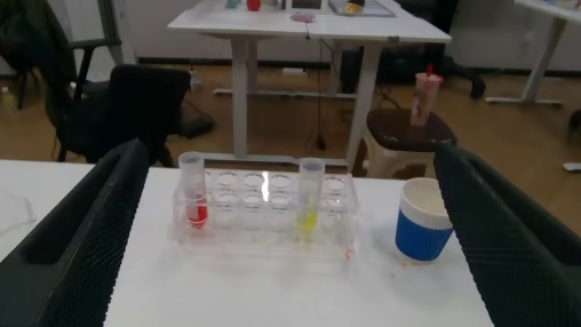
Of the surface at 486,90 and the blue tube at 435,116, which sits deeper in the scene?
I'd need a view that shows the blue tube, and this one doesn't.
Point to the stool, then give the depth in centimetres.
410,132, 136 cm
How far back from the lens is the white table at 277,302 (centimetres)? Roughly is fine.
43 cm
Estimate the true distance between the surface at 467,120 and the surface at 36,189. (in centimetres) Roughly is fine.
256 cm
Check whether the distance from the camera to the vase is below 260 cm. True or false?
I can't tell, because I don't see any vase.
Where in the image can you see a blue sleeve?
423,221
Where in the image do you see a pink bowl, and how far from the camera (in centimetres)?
There isn't a pink bowl in this view.
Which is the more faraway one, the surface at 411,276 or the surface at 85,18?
the surface at 85,18
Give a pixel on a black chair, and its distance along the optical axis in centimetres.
124,102, 110 cm
